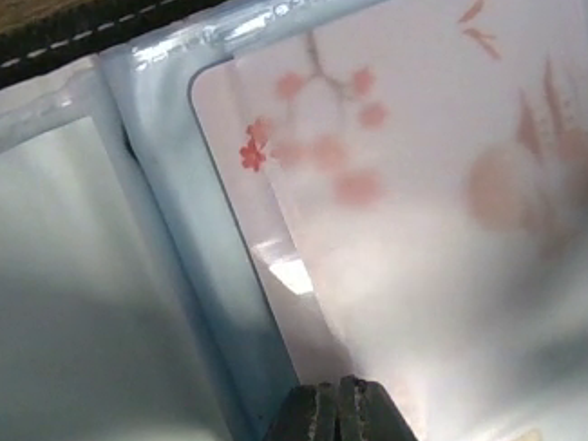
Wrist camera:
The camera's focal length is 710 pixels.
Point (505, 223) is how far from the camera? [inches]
About 3.8 inches
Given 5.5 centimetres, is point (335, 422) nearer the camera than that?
No
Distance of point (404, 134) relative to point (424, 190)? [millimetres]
About 8 millimetres
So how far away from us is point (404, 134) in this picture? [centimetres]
About 8.7 centimetres
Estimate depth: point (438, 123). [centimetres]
About 8.8 centimetres
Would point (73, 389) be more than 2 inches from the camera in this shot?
Yes
